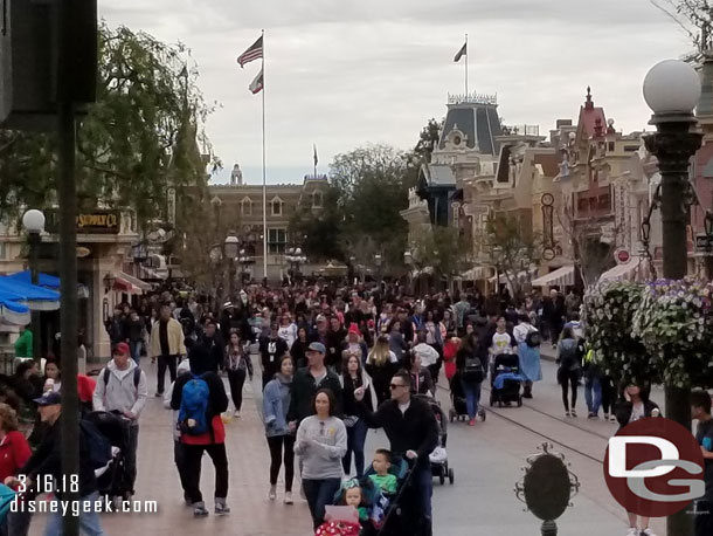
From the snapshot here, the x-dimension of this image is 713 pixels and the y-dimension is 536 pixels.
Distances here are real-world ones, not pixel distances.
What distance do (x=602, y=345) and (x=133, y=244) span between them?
4185cm

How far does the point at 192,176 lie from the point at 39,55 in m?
24.5

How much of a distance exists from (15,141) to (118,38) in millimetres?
5249

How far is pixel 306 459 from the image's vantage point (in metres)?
12.8

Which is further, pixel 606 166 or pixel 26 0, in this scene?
pixel 606 166

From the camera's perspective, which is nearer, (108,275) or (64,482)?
(64,482)

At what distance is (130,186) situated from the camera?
27891mm

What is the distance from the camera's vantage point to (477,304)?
171ft

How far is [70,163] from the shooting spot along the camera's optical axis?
5.06 m

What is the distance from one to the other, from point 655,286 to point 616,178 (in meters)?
51.7

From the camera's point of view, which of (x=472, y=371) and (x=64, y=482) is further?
(x=472, y=371)

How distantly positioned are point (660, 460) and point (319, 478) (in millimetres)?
5505

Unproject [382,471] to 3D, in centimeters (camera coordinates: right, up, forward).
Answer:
(20, -158, 1168)

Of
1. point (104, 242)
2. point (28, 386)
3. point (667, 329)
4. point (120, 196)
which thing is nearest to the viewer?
point (667, 329)

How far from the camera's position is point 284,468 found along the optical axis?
16875mm

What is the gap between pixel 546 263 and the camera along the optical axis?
68.6m

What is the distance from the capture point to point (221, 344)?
90.4ft

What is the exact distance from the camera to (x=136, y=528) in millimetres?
14078

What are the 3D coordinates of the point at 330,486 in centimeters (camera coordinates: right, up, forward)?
(-22, -186, 1280)

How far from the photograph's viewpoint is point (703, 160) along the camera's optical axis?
152 feet

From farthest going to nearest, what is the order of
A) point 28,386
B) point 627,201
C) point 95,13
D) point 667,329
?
point 627,201 > point 28,386 > point 667,329 > point 95,13

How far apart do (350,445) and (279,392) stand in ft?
4.68

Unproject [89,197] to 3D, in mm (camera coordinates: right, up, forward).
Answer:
(-4868, 1289, 27359)
